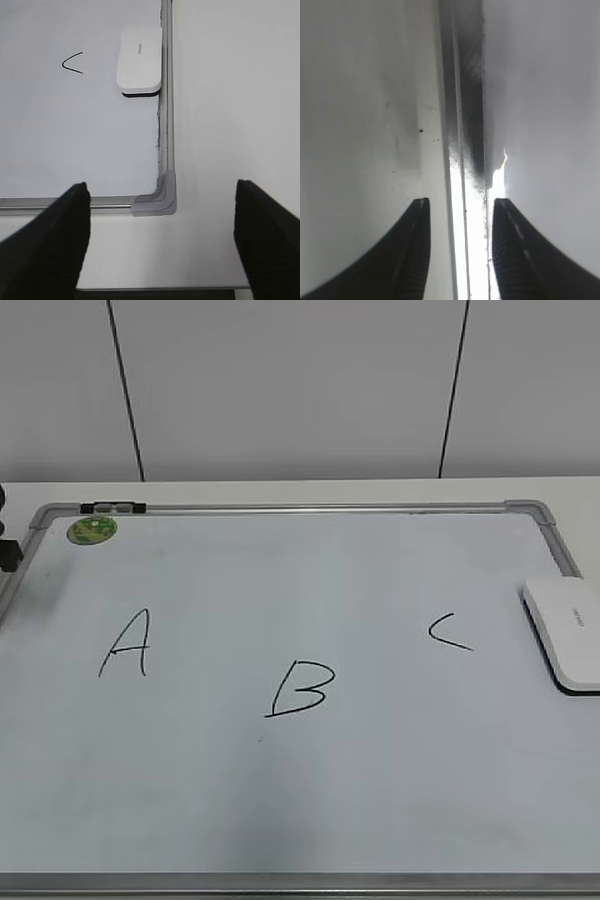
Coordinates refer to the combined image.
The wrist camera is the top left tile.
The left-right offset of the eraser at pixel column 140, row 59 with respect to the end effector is 2.2 cm left.
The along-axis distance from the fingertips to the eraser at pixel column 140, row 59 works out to 33.1 cm.
